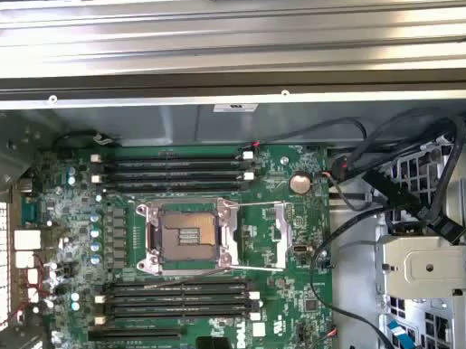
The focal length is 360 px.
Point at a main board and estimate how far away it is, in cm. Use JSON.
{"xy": [174, 246], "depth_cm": 35.6}
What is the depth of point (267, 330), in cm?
35.4
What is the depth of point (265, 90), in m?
0.210
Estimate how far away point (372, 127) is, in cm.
29.7
